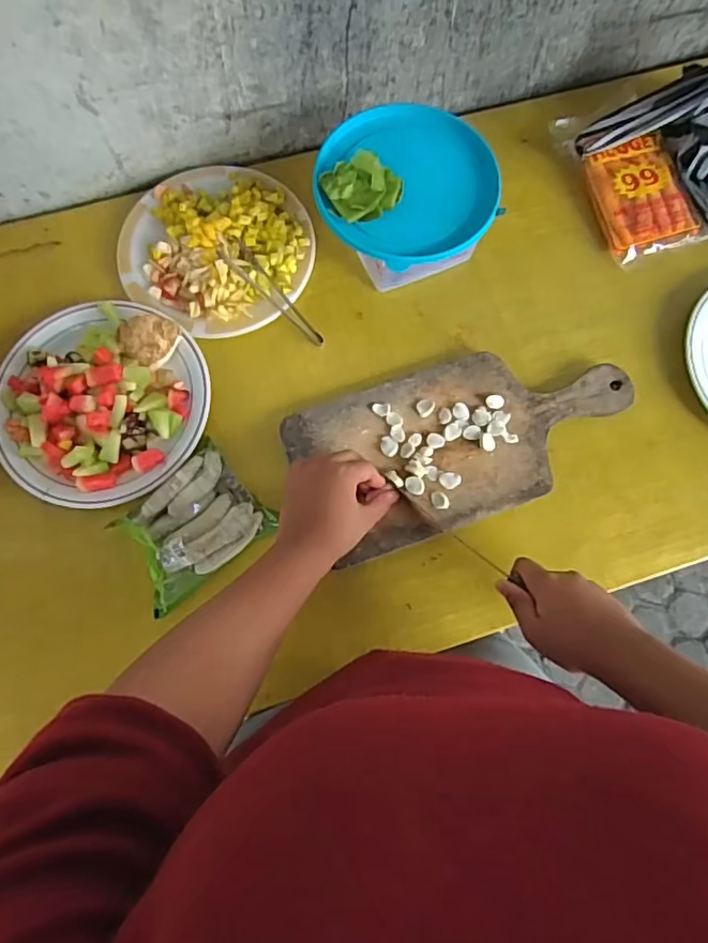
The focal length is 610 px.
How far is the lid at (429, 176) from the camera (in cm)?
62.7
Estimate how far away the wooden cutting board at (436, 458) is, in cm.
63.6
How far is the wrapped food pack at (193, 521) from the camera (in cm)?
59.4
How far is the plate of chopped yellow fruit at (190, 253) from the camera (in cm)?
68.9
